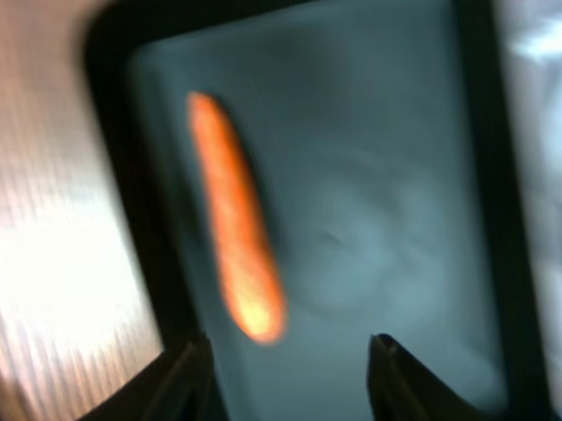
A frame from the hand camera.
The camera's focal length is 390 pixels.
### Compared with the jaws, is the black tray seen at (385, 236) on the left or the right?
right

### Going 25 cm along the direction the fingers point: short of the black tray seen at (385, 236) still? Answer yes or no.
No.

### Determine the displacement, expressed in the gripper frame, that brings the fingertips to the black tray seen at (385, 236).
Right by 5.4 cm, then down by 3.4 cm, then forward by 11.6 cm.

